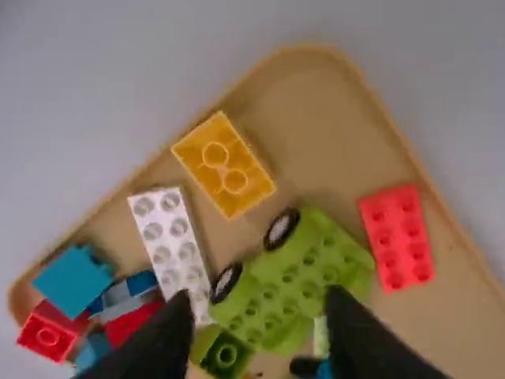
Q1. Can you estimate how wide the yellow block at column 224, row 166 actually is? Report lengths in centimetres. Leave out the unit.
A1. 3.4

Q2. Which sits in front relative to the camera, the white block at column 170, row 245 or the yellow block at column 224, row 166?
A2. yellow block

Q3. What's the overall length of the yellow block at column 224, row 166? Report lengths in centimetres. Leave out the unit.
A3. 5.0

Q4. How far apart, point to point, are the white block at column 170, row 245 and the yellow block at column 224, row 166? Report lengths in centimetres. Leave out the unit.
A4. 6.7

